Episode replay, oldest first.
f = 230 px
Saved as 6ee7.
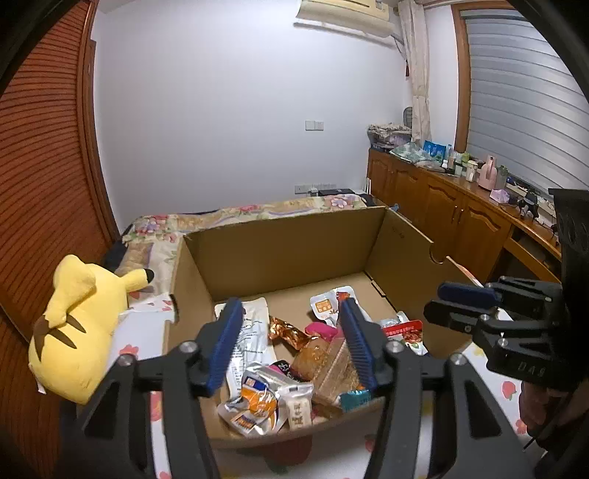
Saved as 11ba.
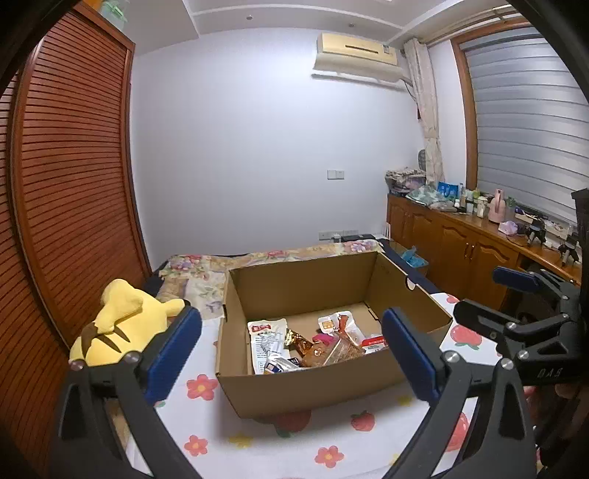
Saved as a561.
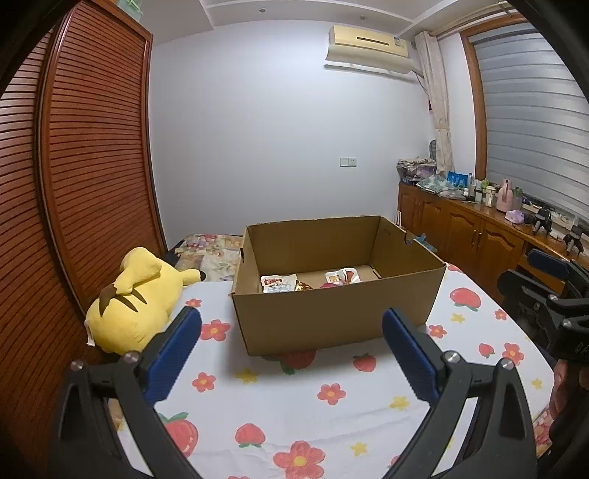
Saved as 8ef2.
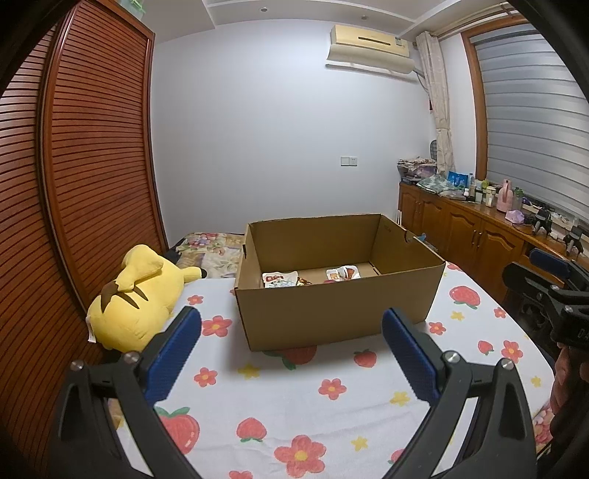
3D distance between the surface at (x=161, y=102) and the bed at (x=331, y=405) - 2.5 metres
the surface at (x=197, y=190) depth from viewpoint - 2.1 metres
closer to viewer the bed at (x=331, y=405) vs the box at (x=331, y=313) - the bed
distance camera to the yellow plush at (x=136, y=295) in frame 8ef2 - 0.5 metres
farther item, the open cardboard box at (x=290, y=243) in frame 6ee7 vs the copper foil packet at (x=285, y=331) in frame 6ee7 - the open cardboard box
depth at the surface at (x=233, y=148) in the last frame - 1.9 metres
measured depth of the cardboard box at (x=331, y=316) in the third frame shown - 0.3 metres
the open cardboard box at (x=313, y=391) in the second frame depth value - 0.2 metres
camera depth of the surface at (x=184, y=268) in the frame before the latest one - 1.0 metres
